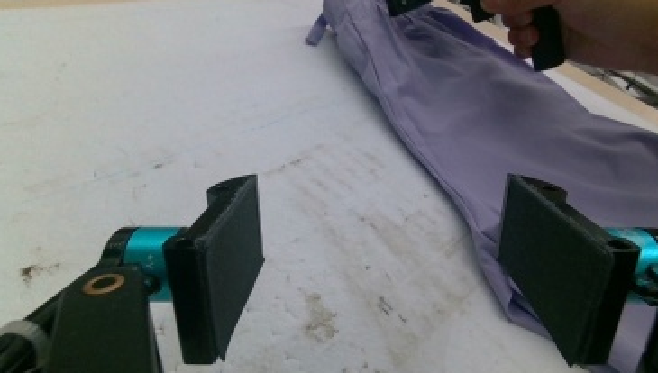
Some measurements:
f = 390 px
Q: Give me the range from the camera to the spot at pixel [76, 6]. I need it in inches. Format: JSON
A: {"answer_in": 12.9}
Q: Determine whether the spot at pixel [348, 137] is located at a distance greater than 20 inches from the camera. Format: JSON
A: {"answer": false}
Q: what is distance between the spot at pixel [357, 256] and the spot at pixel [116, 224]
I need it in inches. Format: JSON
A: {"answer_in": 4.4}
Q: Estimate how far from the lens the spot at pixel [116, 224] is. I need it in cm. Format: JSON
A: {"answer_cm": 18.1}
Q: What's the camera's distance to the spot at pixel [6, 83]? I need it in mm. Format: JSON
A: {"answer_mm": 239}
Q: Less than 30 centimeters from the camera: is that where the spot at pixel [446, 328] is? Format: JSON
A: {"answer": true}
